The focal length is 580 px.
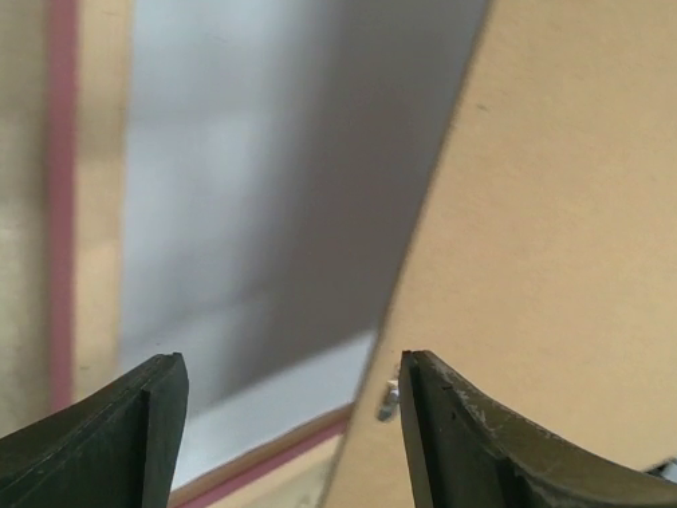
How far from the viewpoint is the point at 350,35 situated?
24.5cm

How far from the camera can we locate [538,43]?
0.15m

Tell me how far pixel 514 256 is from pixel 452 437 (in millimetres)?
97

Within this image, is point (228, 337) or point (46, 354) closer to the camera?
point (46, 354)

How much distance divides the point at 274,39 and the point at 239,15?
0.02m

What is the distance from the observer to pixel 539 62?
0.16 m

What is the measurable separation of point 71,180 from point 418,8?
178mm

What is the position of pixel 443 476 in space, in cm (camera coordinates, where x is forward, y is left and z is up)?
(11.3, -2.1, -4.4)

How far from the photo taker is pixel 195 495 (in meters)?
0.28

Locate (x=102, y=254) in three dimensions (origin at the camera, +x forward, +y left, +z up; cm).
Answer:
(19.6, 8.2, 0.0)

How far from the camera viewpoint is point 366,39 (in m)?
0.25

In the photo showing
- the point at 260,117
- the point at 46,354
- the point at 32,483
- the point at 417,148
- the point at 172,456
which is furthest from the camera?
the point at 417,148

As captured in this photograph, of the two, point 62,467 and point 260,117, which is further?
point 260,117

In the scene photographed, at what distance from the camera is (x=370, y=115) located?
0.27 metres

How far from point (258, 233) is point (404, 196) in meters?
0.10

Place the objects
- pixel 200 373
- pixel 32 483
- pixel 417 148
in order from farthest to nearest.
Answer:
pixel 417 148
pixel 200 373
pixel 32 483

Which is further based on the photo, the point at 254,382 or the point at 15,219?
the point at 254,382

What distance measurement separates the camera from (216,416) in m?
0.27

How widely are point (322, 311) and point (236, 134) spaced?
11.5 centimetres

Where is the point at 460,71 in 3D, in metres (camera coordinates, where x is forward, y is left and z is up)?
(0.316, -0.066, 0.099)

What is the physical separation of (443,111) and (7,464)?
282 millimetres

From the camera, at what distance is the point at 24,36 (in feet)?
0.51

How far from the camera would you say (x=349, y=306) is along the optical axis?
1.046 ft
